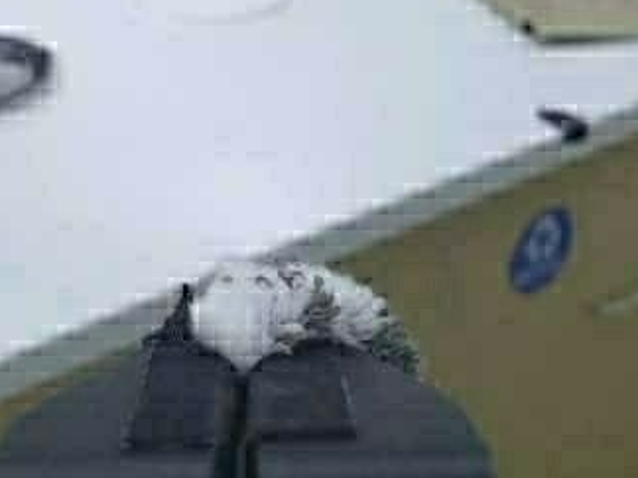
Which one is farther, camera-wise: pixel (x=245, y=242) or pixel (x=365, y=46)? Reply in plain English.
Pixel (x=365, y=46).

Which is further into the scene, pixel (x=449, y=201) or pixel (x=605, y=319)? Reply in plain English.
That's pixel (x=605, y=319).

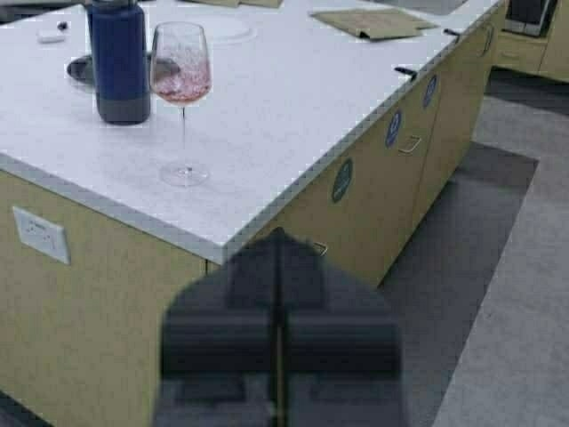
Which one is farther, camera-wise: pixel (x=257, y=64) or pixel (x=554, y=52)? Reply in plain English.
Pixel (x=554, y=52).

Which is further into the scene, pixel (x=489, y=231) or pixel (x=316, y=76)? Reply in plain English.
That's pixel (x=489, y=231).

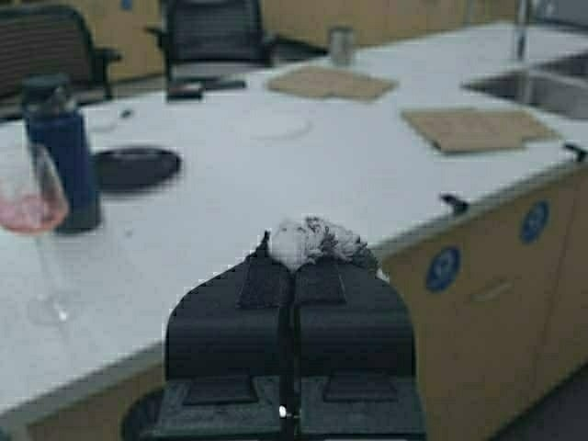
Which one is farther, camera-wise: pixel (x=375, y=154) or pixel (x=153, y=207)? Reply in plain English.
Pixel (x=375, y=154).

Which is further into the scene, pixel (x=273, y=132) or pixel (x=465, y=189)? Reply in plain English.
That's pixel (x=273, y=132).

